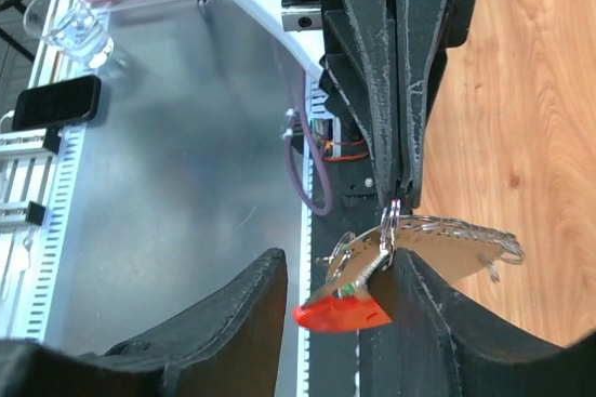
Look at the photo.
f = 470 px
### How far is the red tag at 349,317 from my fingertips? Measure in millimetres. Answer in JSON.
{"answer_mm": 61}

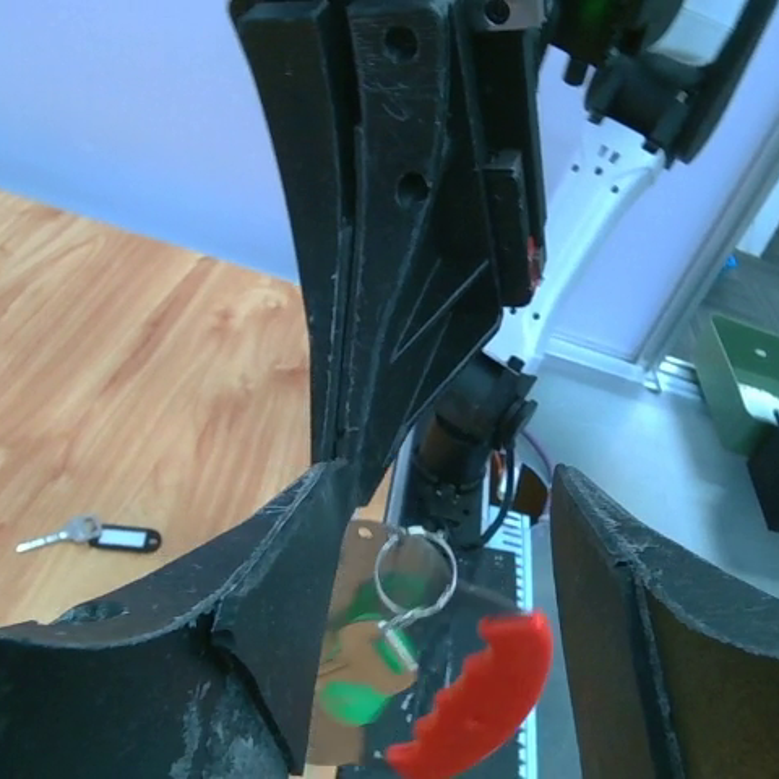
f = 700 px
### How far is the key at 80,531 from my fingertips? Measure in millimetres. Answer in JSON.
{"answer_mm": 435}

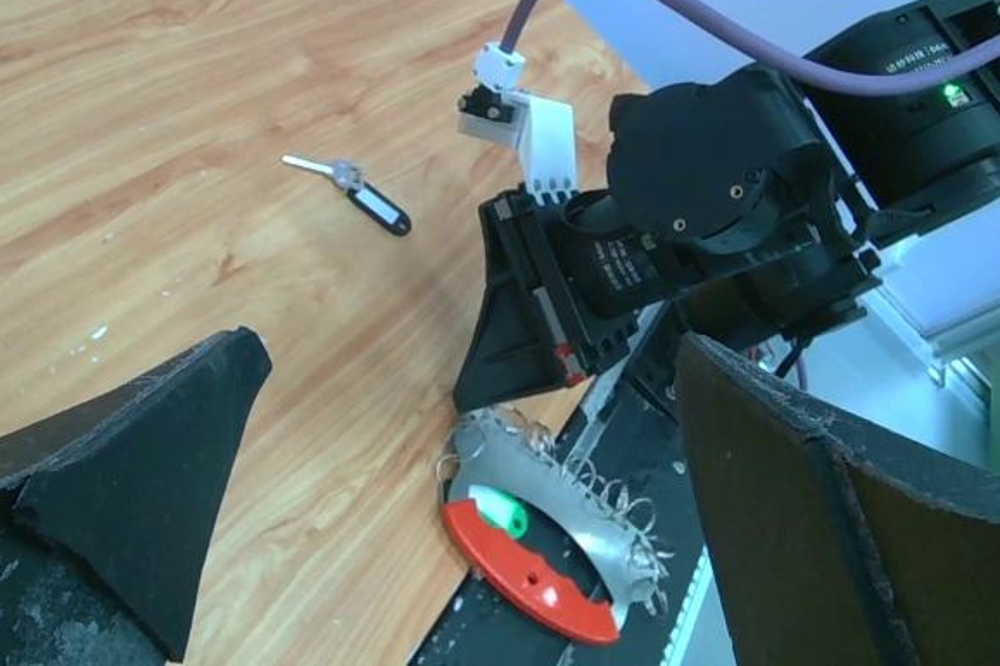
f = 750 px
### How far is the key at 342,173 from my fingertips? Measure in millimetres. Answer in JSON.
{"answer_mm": 341}

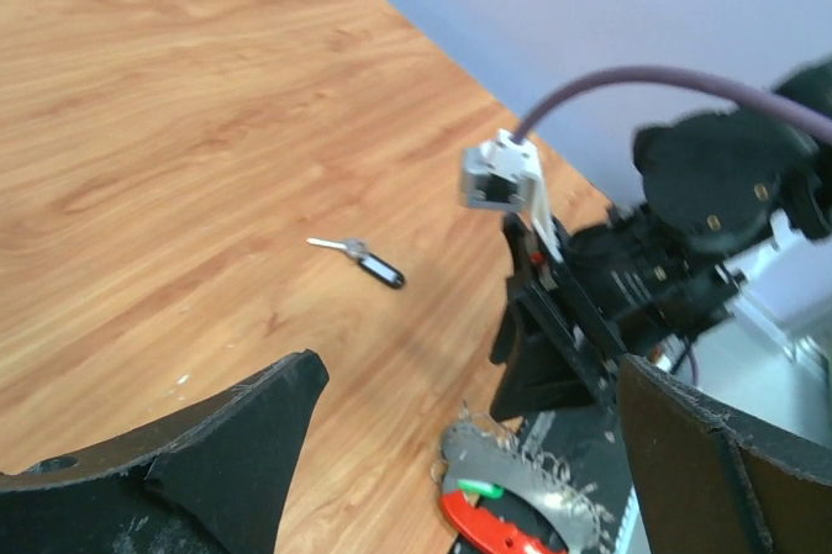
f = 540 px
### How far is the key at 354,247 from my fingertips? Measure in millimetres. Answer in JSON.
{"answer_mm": 346}

